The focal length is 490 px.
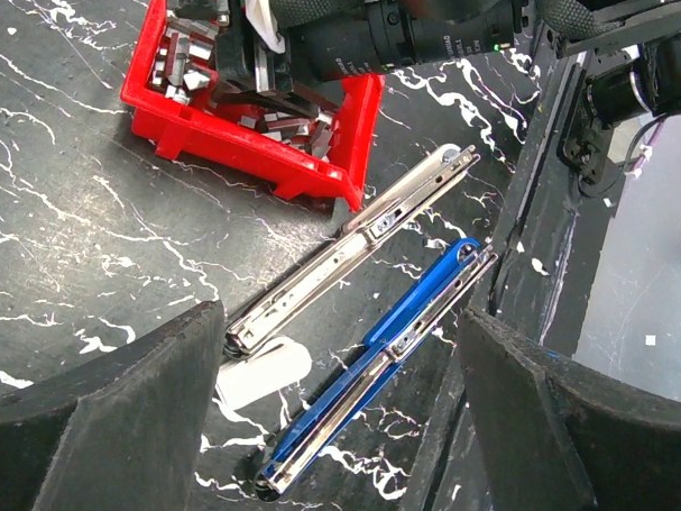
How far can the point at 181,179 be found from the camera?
0.349 m

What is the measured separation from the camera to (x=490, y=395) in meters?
0.115

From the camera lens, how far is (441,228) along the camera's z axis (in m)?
0.454

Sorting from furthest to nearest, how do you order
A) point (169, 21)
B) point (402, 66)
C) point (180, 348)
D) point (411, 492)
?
point (411, 492)
point (169, 21)
point (402, 66)
point (180, 348)

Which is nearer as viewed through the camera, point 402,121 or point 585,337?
point 402,121

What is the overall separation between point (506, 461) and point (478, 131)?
434mm

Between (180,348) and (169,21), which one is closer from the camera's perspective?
(180,348)

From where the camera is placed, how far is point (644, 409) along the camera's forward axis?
70 mm

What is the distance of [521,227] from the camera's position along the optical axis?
50.9 cm

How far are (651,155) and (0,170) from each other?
0.707 metres

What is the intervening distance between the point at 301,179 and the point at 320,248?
79 mm

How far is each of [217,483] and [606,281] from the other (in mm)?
471

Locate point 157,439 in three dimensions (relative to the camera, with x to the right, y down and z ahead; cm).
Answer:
(-3.8, 3.8, 9.9)

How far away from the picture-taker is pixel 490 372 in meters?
0.115

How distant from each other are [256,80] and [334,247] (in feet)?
0.532

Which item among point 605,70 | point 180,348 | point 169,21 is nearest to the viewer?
point 180,348

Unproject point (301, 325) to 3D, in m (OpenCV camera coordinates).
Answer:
(-0.030, 0.054, 0.379)

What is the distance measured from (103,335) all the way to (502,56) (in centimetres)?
46.7

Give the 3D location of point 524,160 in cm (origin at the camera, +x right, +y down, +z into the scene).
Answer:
(19.8, -10.3, 51.9)

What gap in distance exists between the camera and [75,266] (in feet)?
1.024

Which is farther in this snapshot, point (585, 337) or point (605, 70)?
point (605, 70)

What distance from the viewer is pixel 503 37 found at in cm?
22.8

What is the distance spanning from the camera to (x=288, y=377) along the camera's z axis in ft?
1.065
